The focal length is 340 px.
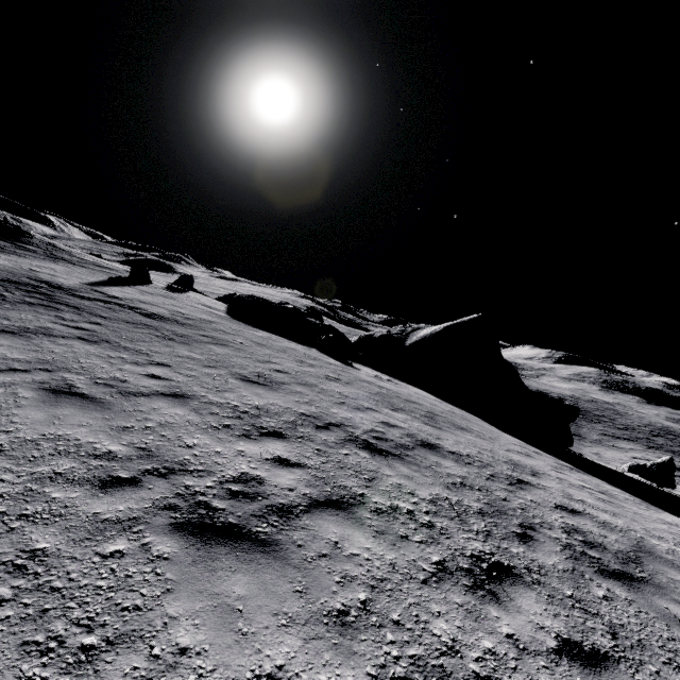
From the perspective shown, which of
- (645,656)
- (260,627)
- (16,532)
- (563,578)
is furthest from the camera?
(563,578)

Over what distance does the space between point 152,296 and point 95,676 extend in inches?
781

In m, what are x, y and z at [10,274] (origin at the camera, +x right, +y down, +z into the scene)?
(-14.37, -2.85, 14.81)

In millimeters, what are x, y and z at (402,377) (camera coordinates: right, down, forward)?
(4068, 2468, 22250)

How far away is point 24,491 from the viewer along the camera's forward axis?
11.6 feet

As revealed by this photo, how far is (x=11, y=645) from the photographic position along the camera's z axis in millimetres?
2238

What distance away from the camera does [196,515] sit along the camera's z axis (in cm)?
383

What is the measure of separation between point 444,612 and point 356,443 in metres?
3.89

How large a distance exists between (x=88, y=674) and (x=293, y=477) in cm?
313

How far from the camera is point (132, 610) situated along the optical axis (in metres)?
2.65

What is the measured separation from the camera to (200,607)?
282 centimetres

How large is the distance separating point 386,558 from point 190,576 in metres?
2.14

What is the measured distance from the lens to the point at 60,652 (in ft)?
7.44

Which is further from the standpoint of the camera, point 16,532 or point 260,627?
point 16,532

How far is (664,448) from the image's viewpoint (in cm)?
4441

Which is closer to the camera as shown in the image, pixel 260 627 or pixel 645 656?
pixel 260 627

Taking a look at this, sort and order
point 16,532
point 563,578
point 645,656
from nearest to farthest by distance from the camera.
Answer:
1. point 16,532
2. point 645,656
3. point 563,578

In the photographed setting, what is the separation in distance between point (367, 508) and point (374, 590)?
1445mm

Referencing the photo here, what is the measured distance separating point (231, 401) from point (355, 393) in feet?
15.6

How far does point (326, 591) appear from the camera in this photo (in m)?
3.30

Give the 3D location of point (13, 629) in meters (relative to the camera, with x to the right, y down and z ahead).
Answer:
(-2.24, 1.98, 2.33)

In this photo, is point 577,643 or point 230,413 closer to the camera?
point 577,643

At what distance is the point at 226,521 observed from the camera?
3.87 m
